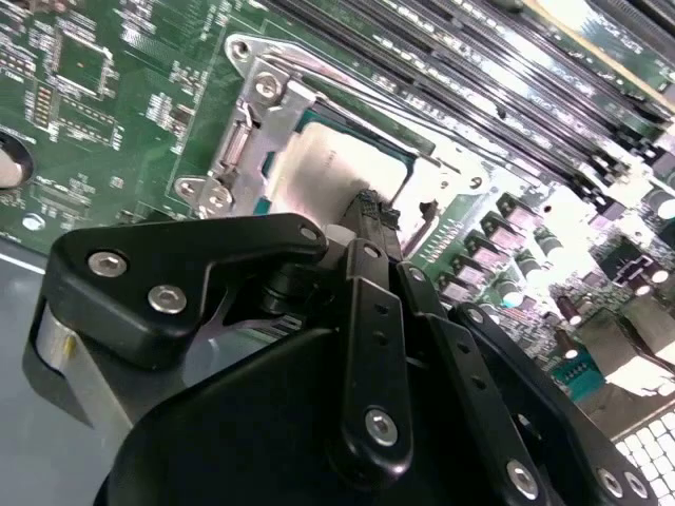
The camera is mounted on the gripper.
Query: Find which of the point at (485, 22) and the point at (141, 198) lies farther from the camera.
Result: the point at (141, 198)
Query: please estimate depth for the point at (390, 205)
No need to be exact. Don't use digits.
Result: sixteen centimetres
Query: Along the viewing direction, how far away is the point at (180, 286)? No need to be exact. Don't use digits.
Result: eight centimetres
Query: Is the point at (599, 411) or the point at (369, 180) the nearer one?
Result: the point at (369, 180)
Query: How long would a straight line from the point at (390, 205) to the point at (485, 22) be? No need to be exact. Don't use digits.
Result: six centimetres
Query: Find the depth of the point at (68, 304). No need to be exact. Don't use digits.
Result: seven centimetres
